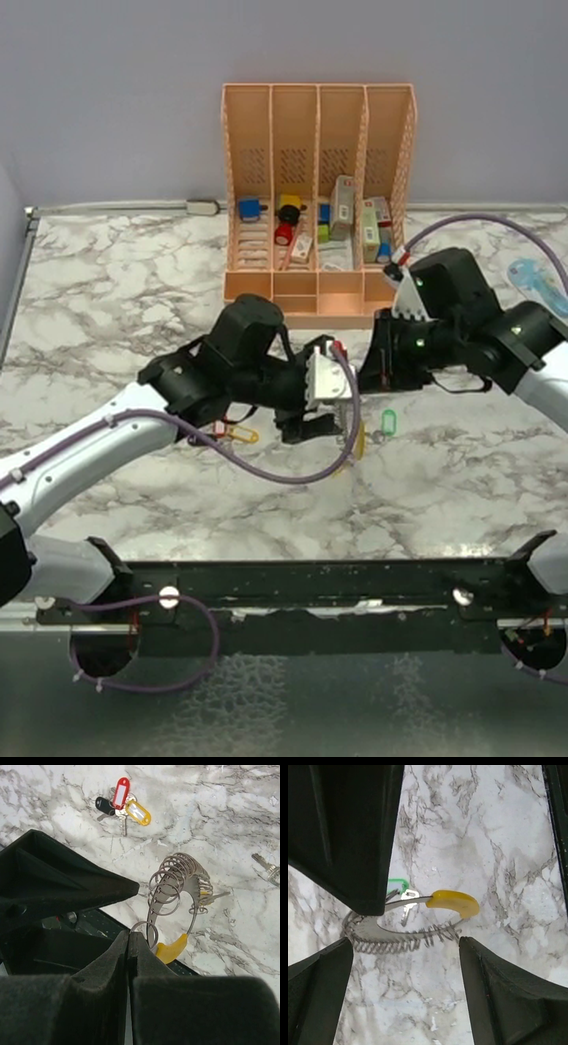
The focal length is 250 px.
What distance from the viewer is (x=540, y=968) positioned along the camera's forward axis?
309 mm

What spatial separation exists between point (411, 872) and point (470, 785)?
159 millimetres

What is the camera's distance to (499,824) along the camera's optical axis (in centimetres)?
35.9

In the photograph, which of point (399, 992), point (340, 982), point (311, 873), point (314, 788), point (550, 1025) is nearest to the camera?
point (550, 1025)

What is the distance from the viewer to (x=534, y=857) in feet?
1.12

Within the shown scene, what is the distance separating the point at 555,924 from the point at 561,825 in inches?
5.30

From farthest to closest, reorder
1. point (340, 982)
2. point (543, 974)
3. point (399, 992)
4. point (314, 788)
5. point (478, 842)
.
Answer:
point (478, 842) > point (399, 992) > point (543, 974) > point (340, 982) > point (314, 788)

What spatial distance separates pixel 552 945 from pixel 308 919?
13.50 inches

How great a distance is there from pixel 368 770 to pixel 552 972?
310 millimetres

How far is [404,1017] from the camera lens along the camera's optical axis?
322 millimetres

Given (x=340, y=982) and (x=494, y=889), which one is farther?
(x=494, y=889)

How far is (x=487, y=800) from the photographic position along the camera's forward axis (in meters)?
0.37

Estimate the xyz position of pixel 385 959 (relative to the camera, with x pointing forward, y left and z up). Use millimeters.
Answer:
(343, 58, -75)

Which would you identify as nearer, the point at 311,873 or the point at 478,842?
the point at 311,873

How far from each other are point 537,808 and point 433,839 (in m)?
0.15

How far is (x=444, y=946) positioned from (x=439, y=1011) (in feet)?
0.27

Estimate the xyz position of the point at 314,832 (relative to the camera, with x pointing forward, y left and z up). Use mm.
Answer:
(87, 40, 26)

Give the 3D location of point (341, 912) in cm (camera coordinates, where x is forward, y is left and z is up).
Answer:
(37.0, 12.9, -1.1)

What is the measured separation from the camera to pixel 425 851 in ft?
1.21

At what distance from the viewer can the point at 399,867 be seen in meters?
0.37

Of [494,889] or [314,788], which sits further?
[494,889]

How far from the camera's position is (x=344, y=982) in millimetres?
128

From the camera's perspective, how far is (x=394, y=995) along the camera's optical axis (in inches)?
13.00
